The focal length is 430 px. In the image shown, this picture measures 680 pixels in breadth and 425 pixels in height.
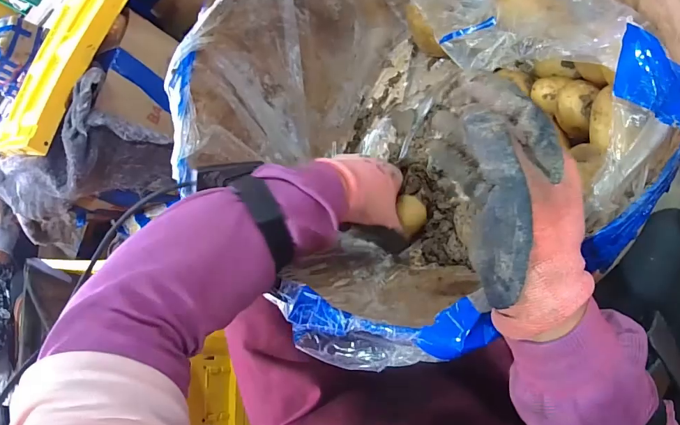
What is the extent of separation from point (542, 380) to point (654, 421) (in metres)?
0.094

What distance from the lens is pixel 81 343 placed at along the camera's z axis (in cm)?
20.6

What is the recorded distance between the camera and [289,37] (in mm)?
447

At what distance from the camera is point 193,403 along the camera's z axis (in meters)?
0.606

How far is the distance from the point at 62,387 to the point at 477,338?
248 mm

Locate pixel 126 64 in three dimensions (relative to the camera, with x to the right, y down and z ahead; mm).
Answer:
(-353, -244, 616)

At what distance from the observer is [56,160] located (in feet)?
1.856

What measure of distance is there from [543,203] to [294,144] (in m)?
0.362

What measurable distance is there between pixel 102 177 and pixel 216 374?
375 mm

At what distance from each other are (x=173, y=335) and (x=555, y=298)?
231 mm

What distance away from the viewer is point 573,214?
7.88 inches

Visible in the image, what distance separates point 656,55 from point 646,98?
29 millimetres

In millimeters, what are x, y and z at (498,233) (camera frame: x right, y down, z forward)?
(81, 10, 209)

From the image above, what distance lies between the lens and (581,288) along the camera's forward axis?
0.196 m

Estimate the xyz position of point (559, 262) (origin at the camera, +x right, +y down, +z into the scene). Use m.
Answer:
(0.111, 0.025, 0.197)

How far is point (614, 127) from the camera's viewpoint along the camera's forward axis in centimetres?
22.2

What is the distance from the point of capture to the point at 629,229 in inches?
9.39

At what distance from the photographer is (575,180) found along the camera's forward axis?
208 mm
